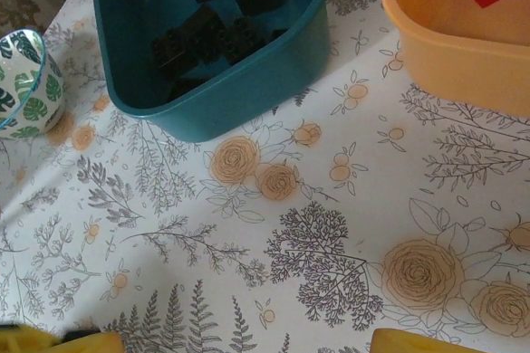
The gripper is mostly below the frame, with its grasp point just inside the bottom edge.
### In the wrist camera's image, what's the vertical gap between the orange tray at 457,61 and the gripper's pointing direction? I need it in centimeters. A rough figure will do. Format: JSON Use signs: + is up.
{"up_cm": 7}

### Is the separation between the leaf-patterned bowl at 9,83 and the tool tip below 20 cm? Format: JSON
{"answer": false}

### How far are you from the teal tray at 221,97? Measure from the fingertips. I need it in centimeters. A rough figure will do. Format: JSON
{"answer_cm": 17}

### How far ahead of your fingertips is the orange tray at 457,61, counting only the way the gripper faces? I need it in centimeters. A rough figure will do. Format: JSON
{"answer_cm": 11}

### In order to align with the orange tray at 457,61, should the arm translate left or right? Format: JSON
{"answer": "right"}

